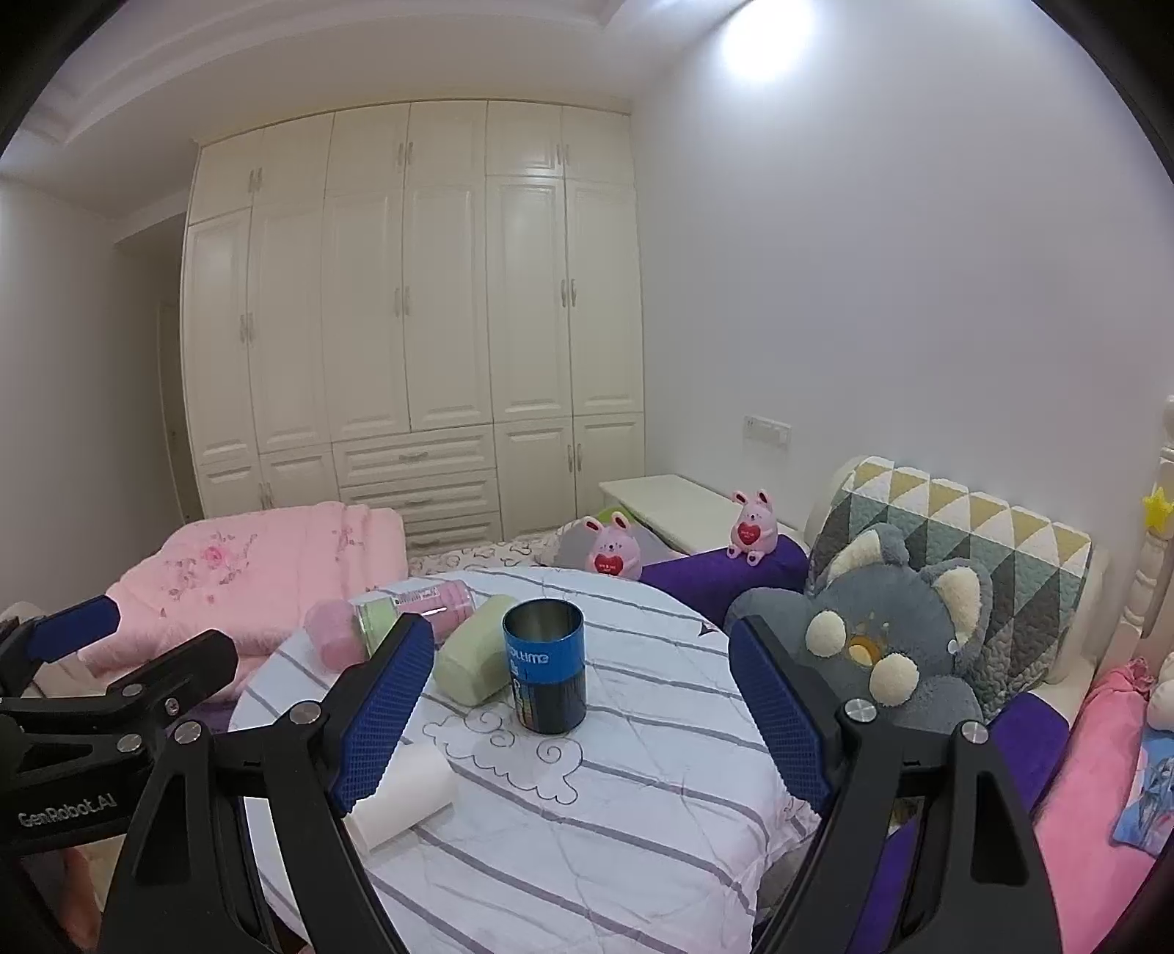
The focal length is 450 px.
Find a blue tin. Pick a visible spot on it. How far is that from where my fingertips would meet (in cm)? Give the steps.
Where the fingertips would meet: at (582, 628), depth ≈ 12.9 cm
Blue tin: at (545, 676), depth ≈ 33.3 cm
Forward = object depth − fingertip depth = 33.3 − 12.9 = 20.4 cm
Right of the fingertips ≈ -2.7 cm
Down from the fingertips ≈ 9.7 cm
Distance = √(forward² + right² + down²) = √(20.4² + (-2.7)² + 9.7²) = 22.7 cm
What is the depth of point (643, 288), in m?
2.101
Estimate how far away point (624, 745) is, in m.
0.342
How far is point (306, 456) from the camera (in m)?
1.840
